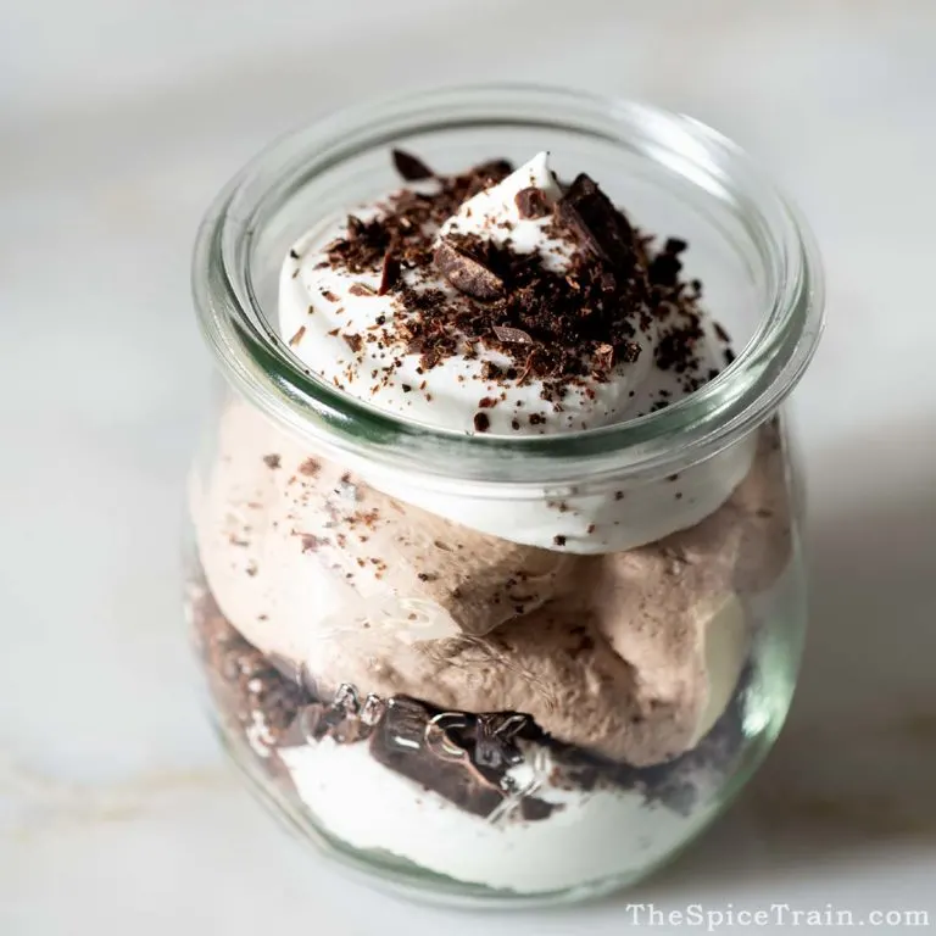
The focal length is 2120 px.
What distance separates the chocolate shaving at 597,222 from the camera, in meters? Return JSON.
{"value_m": 0.245}

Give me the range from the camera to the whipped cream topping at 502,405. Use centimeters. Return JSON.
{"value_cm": 22.8}

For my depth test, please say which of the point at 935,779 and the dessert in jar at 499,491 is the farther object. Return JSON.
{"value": "point at 935,779"}

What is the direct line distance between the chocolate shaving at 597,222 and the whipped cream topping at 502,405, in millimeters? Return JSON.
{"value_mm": 30}

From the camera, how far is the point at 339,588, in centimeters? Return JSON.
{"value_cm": 23.8}

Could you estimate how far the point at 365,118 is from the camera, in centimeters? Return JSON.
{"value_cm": 27.0}

